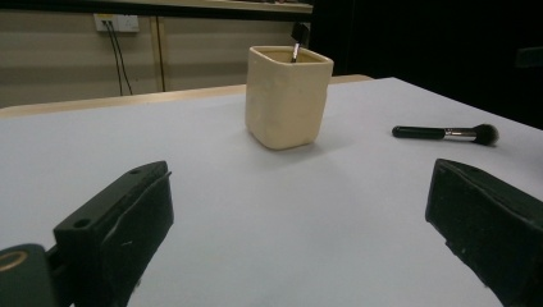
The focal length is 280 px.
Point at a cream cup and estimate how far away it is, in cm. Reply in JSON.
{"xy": [287, 96], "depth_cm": 30.1}
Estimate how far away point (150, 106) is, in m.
0.42
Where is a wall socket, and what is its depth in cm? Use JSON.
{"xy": [117, 23], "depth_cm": 122.0}
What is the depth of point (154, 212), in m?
0.08
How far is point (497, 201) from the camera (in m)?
0.07
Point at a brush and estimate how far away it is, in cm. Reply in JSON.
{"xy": [445, 133], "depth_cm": 41.5}
